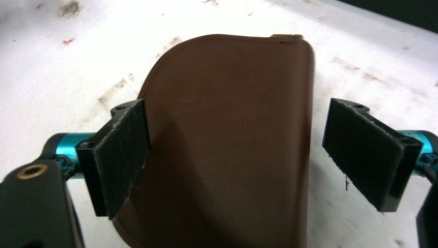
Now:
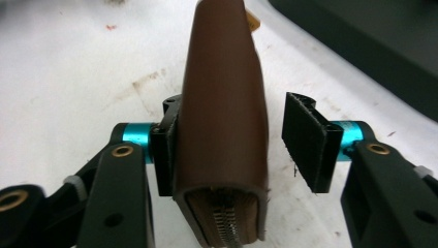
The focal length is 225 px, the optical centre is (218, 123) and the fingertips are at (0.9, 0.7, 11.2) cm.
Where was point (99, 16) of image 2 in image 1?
[54, 32]
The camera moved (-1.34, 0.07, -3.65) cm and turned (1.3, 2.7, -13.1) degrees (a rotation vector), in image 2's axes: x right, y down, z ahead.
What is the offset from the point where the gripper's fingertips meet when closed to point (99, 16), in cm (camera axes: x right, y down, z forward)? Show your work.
In image 1: (54, 32)
Lens distortion: small
With the camera's turn undone = (54, 32) rotated by (-1.3, -2.7, 13.1) degrees = (65, -2)
Parallax in x = 65 - 99 = -34 px
Pixels from centre = 65 - 218 = -153 px
Depth = (focal length * move right - pixels from centre * move ahead) / parallax = (225 * (-1.34) - (-153) * (-3.65)) / (-34) = (-301.5 - 558.45) / (-34) = -859.95 / (-34) = 25.3 cm
Right of the camera: about -13.5 cm
Down from the camera: about -12.2 cm
From the fingertips = (right, down, depth) - fingertips = (-13.5, -12.2, 25.3) - (0.9, 0.7, 11.2) = (-14.4, -12.9, 14.1) cm
Is that point where the fingertips would close? no
